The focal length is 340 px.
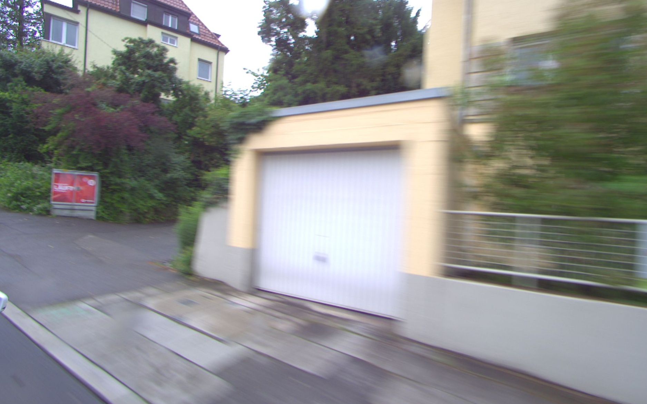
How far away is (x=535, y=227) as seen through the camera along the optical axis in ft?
11.1

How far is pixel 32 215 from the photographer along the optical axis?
31.5 ft

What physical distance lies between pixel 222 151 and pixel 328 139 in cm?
1327

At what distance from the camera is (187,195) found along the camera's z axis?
14567 mm

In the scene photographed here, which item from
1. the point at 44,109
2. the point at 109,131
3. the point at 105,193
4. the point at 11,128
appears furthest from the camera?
the point at 44,109

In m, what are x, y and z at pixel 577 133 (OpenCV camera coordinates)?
(2.50, -0.65, 3.34)

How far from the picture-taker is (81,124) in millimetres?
9296

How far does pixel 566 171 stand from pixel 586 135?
44cm

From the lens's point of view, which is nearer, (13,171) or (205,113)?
(13,171)

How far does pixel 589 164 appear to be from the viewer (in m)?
3.23

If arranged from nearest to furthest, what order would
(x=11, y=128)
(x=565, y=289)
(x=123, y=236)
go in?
(x=565, y=289)
(x=123, y=236)
(x=11, y=128)

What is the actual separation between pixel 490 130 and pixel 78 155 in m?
11.6

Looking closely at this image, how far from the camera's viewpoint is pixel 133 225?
1077 centimetres

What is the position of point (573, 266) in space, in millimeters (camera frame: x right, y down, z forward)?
(2495, 623, 3352)

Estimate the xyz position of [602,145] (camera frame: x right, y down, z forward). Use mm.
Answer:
(2622, -508, 3184)

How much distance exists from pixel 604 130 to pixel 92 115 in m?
11.1

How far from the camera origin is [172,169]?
1306 cm

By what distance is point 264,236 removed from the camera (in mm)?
5210

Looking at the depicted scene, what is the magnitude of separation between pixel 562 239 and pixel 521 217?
965mm

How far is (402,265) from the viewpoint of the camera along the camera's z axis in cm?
404

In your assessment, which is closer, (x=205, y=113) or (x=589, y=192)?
(x=589, y=192)

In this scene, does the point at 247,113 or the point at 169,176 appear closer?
the point at 247,113

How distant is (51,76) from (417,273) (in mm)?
16288
